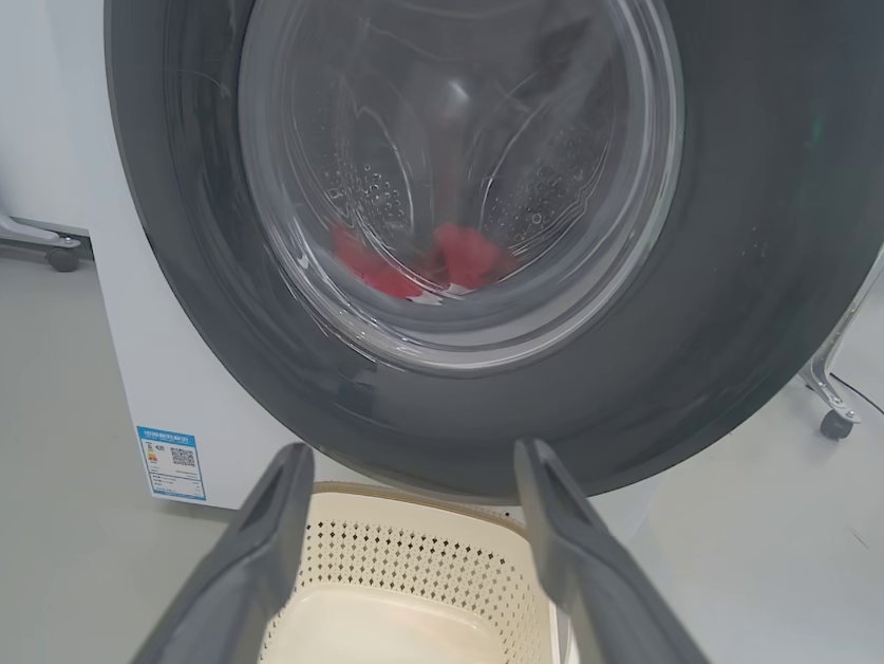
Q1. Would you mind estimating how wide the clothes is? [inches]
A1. 2.0 inches

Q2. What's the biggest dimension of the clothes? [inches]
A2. 2.9 inches

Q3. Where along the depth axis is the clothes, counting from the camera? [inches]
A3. 19.2 inches

